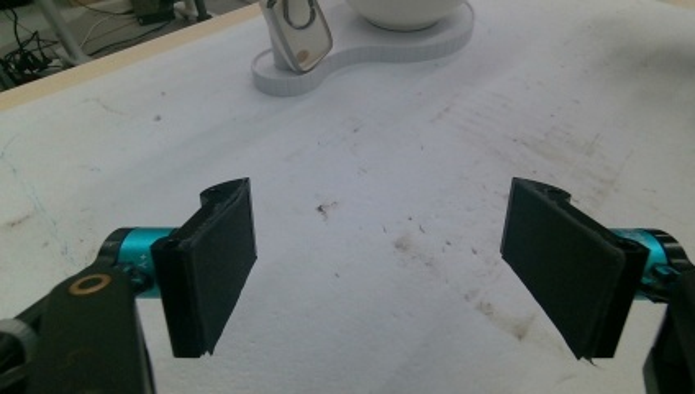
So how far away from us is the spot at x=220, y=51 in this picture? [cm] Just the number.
33.2
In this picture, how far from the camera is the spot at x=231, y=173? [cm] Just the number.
22.8
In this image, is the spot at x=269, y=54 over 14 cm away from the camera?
Yes
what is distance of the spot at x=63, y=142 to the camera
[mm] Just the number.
249
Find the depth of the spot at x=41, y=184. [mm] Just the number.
222
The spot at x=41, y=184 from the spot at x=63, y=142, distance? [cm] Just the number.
4.1
